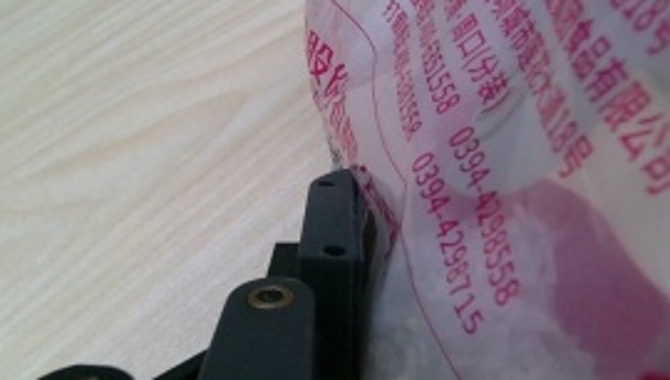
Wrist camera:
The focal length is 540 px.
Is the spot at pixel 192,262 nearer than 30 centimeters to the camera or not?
yes

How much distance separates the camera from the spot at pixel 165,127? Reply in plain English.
It's about 17.1 centimeters away.

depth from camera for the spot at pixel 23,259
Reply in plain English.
14.7 centimeters.

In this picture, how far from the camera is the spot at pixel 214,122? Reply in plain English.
I'd say 16.9 centimeters.

